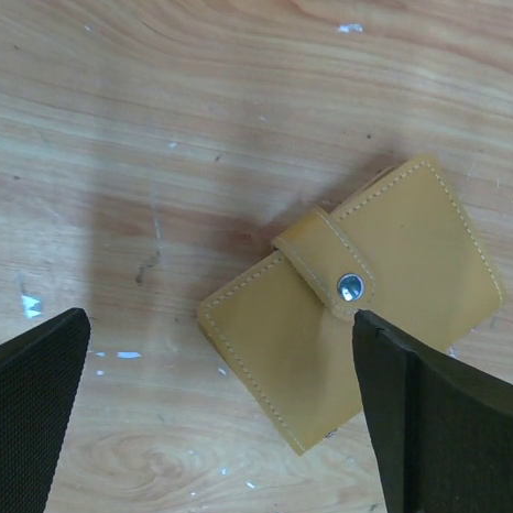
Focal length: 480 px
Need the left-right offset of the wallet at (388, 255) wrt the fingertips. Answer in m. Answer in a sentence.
The left/right gap between the gripper fingers and the wallet at (388, 255) measures 0.060 metres to the right.
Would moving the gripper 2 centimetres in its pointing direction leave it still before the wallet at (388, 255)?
yes
